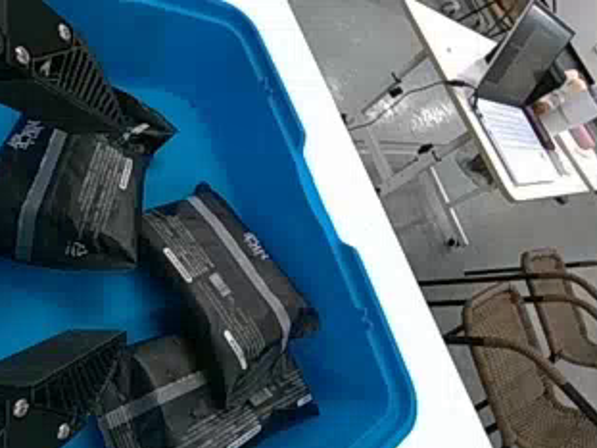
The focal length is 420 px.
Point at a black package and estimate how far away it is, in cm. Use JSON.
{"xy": [248, 312], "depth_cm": 24.0}
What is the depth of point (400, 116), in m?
2.415
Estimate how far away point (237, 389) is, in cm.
22.8
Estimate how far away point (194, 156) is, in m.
0.331
